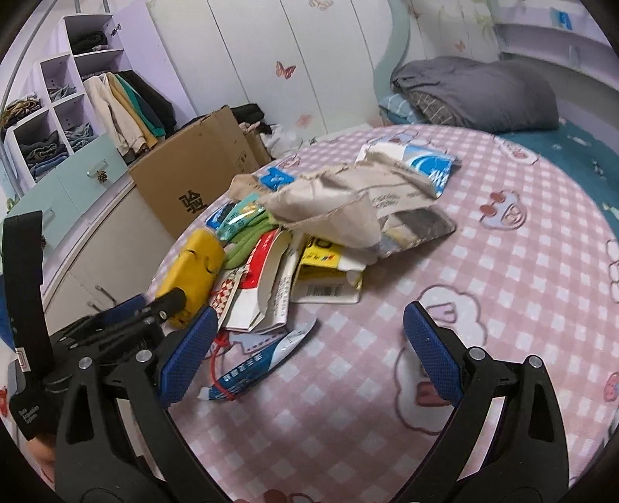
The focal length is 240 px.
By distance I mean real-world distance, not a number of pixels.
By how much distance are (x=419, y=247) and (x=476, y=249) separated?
4.8cm

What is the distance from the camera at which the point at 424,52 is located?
1.038m

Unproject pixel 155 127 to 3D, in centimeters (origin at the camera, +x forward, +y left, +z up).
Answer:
(88.6, 75.6, 54.1)

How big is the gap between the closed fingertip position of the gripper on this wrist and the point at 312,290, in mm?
50

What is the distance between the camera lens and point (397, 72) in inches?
43.88

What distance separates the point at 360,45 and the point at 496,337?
1540 mm

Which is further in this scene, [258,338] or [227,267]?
[227,267]

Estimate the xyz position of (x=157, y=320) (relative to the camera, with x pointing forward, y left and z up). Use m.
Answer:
(0.117, 0.093, -0.050)

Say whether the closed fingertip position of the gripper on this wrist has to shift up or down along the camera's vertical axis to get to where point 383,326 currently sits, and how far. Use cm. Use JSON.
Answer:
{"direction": "down", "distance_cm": 2.0}

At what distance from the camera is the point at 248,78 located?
3.783 ft

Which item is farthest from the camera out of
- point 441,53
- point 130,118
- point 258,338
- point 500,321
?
point 441,53

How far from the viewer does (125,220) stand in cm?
73.8

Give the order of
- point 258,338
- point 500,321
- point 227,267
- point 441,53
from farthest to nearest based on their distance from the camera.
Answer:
point 441,53 > point 227,267 > point 258,338 > point 500,321

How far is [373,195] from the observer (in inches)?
6.58

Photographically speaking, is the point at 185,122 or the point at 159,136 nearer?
the point at 159,136

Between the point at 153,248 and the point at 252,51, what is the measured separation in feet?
3.917

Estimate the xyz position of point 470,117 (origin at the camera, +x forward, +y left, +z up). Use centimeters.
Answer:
(70.8, -64.3, 48.8)

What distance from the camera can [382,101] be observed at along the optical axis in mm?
1253

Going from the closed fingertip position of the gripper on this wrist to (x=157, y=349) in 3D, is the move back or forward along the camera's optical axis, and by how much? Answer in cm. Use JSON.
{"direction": "back", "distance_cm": 6.0}

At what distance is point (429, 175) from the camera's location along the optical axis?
0.694 feet

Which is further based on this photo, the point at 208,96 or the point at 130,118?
the point at 208,96

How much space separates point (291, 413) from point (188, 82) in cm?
162.8

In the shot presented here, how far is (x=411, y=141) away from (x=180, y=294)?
0.345 metres

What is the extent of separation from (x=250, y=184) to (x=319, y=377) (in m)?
0.232

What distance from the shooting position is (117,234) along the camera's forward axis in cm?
68.4

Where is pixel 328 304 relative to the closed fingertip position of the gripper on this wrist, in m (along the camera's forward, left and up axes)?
(0.037, -0.012, -0.011)

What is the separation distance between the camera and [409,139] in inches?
12.54
